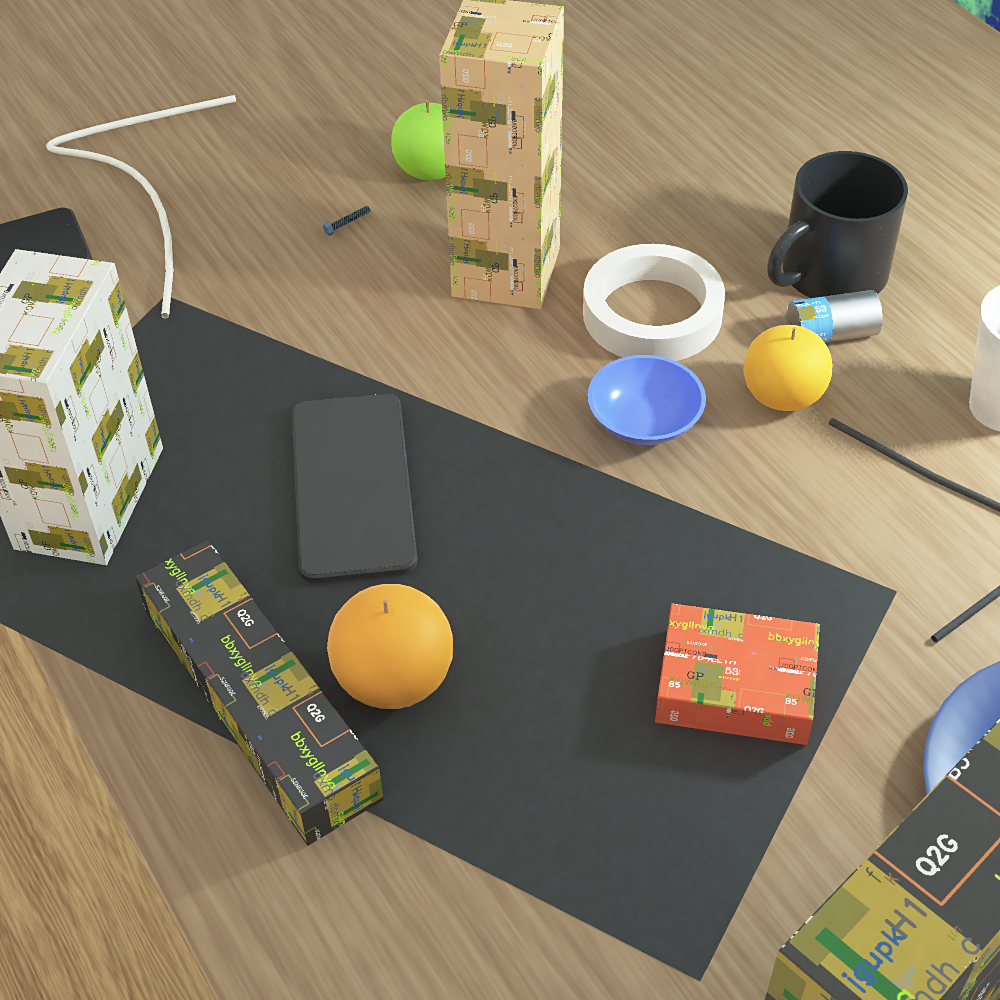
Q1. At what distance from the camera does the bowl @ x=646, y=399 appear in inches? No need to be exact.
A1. 44 inches.

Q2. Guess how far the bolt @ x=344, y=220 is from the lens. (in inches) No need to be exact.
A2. 49 inches.

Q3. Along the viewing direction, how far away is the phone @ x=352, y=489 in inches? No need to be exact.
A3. 42 inches.

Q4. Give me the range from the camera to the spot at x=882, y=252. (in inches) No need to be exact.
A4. 45 inches.

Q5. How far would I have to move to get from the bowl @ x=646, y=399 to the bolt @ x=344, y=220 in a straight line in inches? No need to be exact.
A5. 12 inches.

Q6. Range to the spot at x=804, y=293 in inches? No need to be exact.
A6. 47 inches.

